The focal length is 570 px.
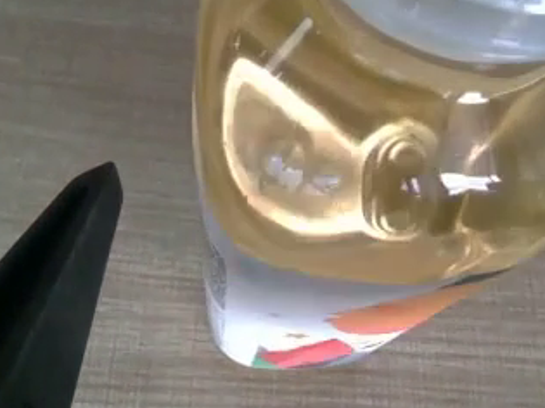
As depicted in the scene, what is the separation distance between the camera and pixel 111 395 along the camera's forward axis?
18.6 cm

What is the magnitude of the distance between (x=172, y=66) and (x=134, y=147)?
1.67 inches

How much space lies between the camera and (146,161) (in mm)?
222

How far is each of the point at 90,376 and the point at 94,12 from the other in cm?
15.6

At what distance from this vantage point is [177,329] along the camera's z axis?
0.20 metres

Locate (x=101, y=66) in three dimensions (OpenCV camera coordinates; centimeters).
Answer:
(-7.1, -5.8, 23.8)

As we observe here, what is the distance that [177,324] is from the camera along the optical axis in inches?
7.76

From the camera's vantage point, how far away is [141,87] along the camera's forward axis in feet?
0.78

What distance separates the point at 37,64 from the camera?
23.6 cm

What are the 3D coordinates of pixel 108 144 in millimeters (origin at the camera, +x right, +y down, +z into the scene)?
(-64, -24, 224)

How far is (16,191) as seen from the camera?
8.34 inches

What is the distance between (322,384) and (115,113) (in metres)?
0.13

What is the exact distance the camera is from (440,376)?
19.9 cm

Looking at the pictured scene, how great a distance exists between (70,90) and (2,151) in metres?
0.04

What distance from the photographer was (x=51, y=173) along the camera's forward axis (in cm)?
21.6

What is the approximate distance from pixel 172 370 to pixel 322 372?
52 millimetres

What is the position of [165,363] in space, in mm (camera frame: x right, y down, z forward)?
(-36, 54, 191)
